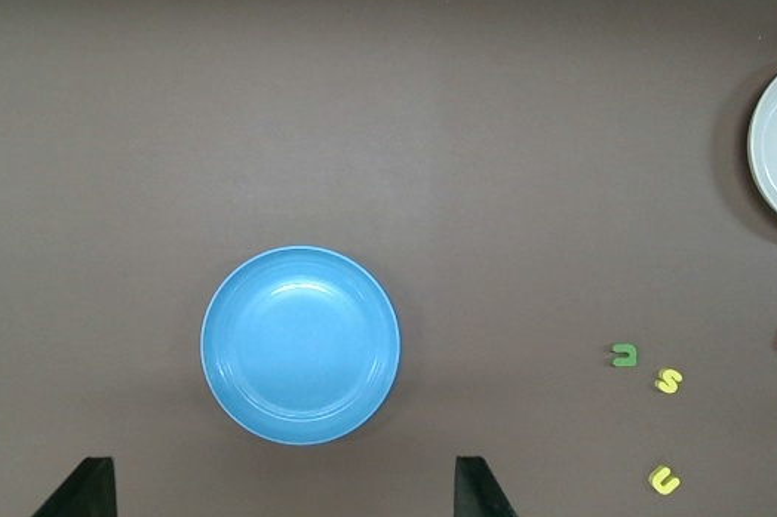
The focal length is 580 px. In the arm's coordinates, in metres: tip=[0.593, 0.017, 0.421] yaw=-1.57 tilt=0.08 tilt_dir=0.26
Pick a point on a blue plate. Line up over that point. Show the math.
Blue plate: at (300, 347)
Going straight down, the gripper lands at: (323, 307)
Error right in the picture ≈ -0.024 m
Error up in the picture ≈ -0.041 m
Picture right, in the arm's axes = (cos(yaw), sin(yaw)) = (cos(-1.57), sin(-1.57)) = (0.001, -1.000)
Picture up, in the arm's axes = (-sin(yaw), cos(yaw)) = (1.000, 0.001)
Move = error right * picture right + error up * picture up = -0.024 * (0.001, -1.000) + (-0.041) * (1.000, 0.001) = (-0.041, 0.024) m
New position = tip + move = (0.593, 0.017) + (-0.041, 0.024) = (0.552, 0.041) m
Length of the move = sqrt((-0.041)^2 + 0.024^2) = 0.048 m
Lined up before moving (within 0.02 m)? 0.048 >= 0.02, so no
